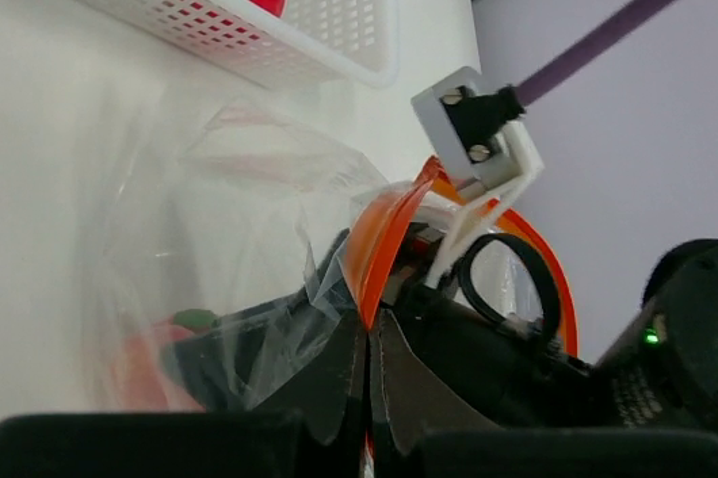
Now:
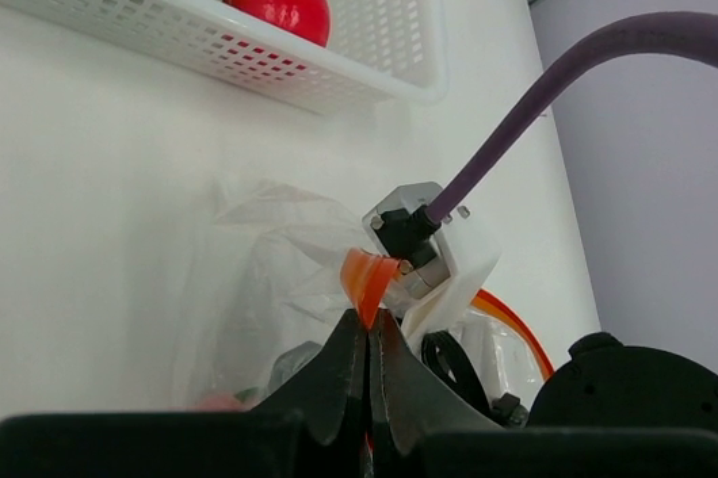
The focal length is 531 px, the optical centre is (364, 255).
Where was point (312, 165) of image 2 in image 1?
[255, 139]
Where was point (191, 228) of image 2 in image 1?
[128, 192]
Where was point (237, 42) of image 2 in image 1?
[190, 3]
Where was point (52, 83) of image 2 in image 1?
out of view
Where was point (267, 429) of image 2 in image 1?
on the gripper
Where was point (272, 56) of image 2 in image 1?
[226, 22]
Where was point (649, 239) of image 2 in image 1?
[567, 235]
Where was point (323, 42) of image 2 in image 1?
[277, 12]
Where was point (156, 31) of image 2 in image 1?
out of view
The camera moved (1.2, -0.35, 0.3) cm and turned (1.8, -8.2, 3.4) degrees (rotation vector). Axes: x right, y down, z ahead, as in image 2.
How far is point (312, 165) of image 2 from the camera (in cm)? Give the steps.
Same point in image 1: (255, 139)
Lens distortion: small
Corrected for the turn = (255, 139) rotated by (-1.8, 8.2, -3.4) degrees = (327, 163)
Parallax in x = 327 - 312 = 15 px
Pixels from centre = 327 - 364 = -37 px
Depth = (focal length · move right - pixels from centre · move ahead) / parallax = (531 · 1.2 - (-37) · 0.3) / 15 = (637.2 - (-11.1)) / 15 = 648.3 / 15 = 43.2 cm
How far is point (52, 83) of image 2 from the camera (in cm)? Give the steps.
Same point in image 1: out of view, so can't triangulate
Depth ≈ 31.1 cm
